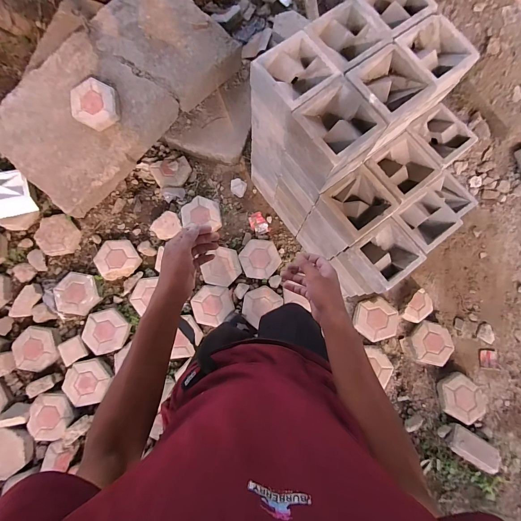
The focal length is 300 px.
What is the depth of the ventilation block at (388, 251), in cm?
110.7
